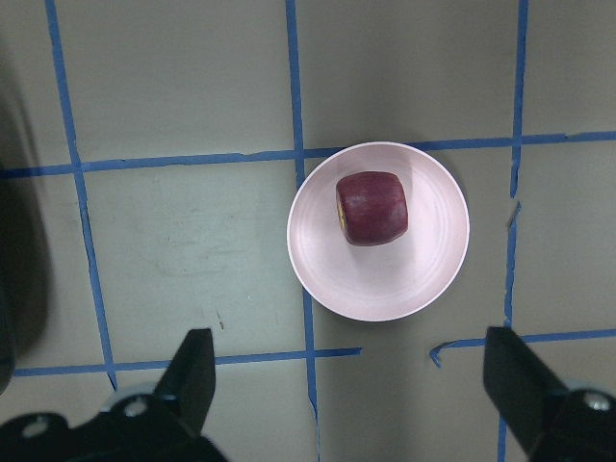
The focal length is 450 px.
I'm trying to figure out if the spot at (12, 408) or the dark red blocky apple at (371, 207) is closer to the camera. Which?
The dark red blocky apple at (371, 207) is nearer the lens.
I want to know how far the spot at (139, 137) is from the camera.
Around 48.0 cm.
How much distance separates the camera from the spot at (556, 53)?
The depth is 47.8 cm.
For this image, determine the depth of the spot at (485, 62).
47.7 cm or so.
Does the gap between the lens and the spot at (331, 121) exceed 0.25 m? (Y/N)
Y
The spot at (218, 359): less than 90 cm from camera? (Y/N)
Y
